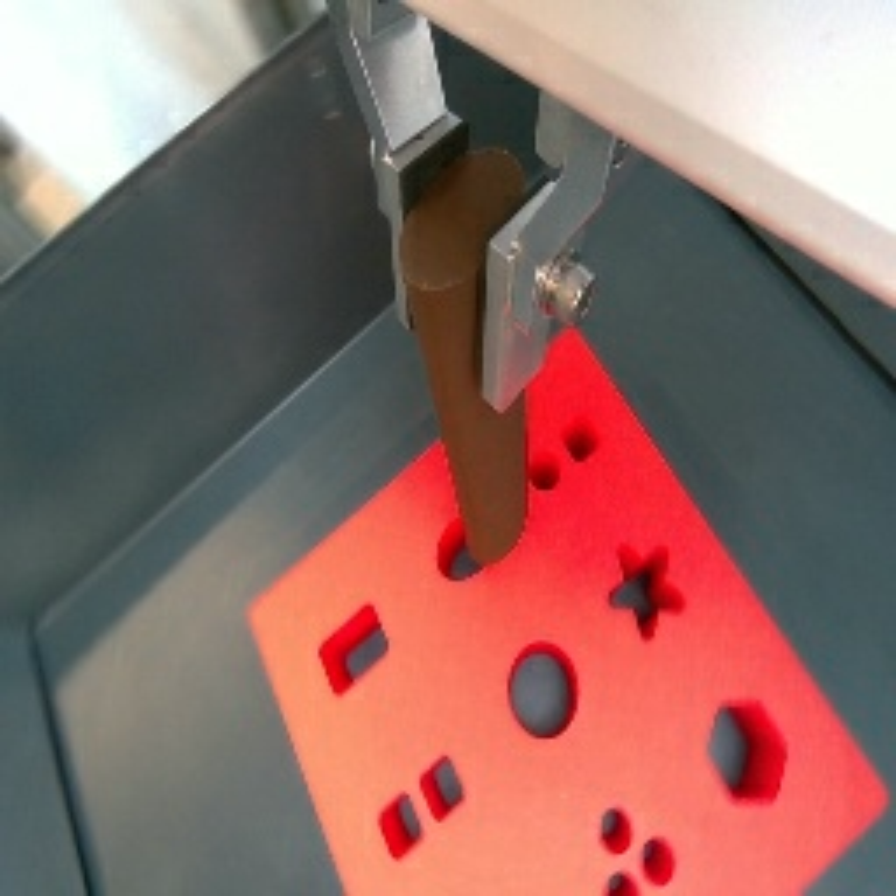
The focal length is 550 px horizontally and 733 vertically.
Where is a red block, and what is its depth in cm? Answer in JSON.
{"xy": [390, 673], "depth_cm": 28.9}
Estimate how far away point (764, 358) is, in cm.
35.6
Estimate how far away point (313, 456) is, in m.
0.384
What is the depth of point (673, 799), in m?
0.254
